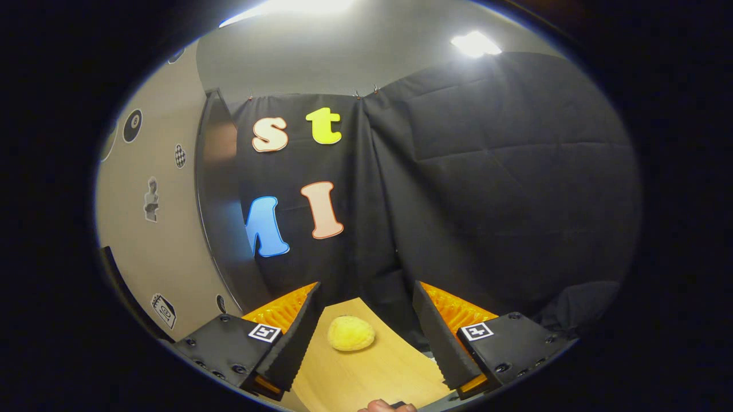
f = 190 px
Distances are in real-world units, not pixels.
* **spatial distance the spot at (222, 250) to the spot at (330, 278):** 628 millimeters
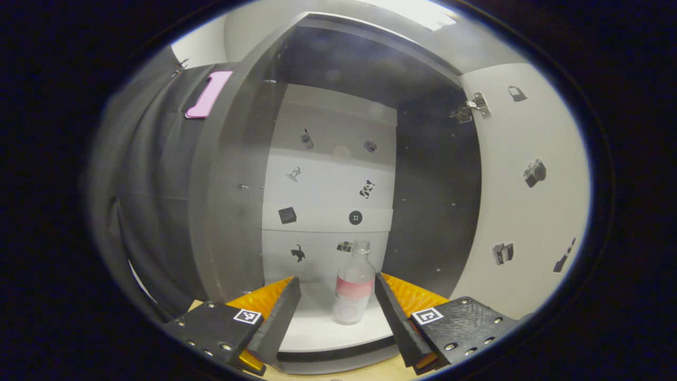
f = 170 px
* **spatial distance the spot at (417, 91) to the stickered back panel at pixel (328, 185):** 406 millimeters
